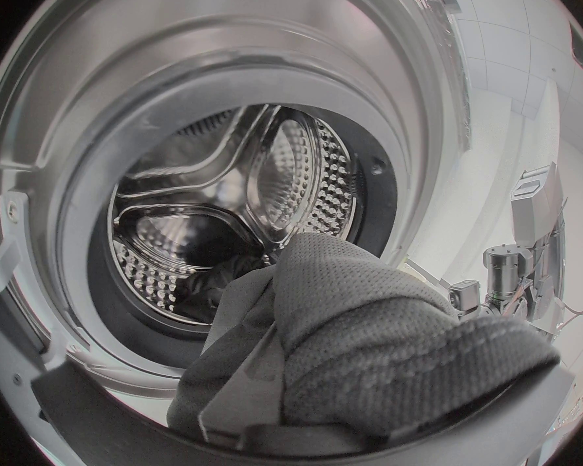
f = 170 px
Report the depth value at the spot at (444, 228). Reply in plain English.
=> From where the picture was taken, the spot at (444, 228) is about 158.0 cm away.
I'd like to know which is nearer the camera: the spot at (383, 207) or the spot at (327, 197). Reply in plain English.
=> Weighing the spot at (383, 207) against the spot at (327, 197) for camera distance, the nearer is the spot at (383, 207).
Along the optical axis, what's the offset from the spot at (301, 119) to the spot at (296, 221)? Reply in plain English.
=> Along the depth axis, the spot at (296, 221) lies beyond the spot at (301, 119) by 14.0 cm.
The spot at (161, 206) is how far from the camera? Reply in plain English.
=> The distance from the camera to the spot at (161, 206) is 29.4 cm.
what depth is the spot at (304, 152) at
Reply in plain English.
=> The camera sees the spot at (304, 152) at a depth of 40.4 cm.
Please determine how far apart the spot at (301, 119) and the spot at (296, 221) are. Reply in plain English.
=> The spot at (301, 119) and the spot at (296, 221) are 27.2 cm apart.
